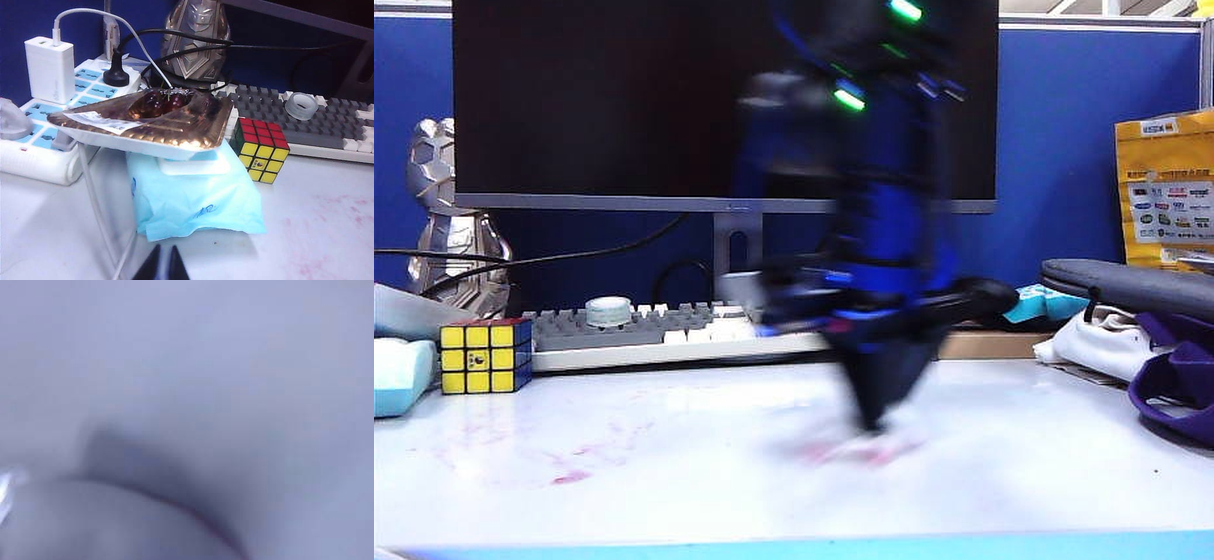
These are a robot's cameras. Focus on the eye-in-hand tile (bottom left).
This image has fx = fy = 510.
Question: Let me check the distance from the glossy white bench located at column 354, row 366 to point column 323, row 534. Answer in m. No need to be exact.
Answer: 0.04 m

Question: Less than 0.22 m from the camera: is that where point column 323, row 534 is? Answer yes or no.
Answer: yes

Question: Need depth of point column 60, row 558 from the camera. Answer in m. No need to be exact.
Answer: 0.10 m

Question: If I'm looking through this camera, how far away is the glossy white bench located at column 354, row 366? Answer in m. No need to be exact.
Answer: 0.10 m

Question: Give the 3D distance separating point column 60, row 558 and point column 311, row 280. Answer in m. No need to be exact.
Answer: 0.07 m

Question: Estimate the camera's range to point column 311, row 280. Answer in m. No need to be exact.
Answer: 0.09 m

